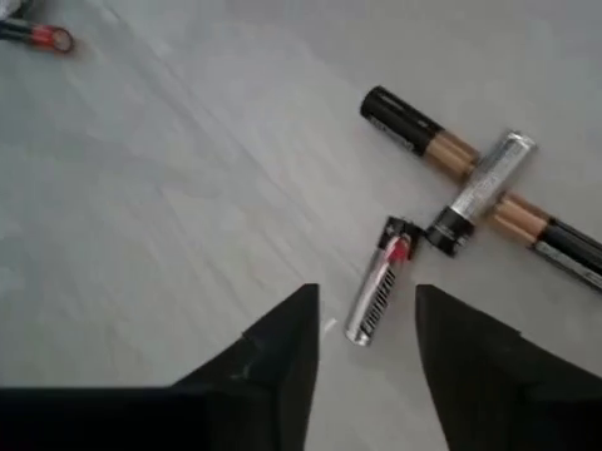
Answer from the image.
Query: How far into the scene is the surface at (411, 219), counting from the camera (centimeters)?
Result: Around 15.9 centimeters
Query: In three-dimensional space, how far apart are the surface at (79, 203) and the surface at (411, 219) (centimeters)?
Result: Around 18.9 centimeters
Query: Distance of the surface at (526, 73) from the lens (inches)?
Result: Around 5.8 inches
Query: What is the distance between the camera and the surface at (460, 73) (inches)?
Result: Around 6.2 inches
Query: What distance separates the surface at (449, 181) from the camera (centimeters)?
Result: Around 15.3 centimeters
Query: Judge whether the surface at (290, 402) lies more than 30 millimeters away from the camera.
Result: Yep
